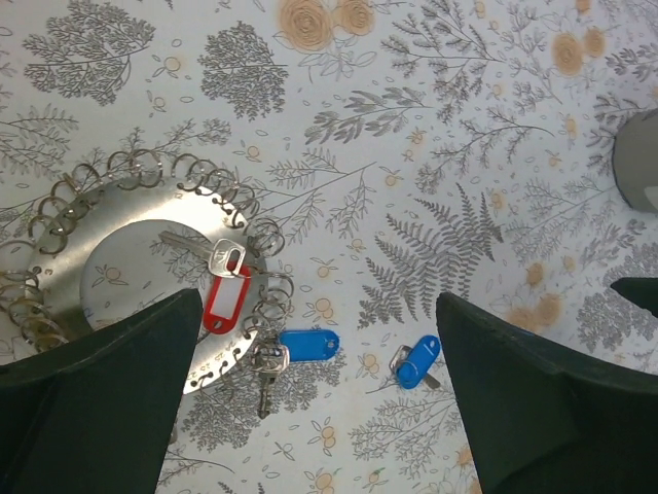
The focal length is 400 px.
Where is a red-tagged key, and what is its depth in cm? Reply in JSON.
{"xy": [222, 308], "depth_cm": 26.4}
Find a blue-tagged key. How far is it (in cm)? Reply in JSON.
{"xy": [309, 345], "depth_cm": 28.8}
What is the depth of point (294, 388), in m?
0.288
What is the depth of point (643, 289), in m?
0.275
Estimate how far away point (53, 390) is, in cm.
6.9
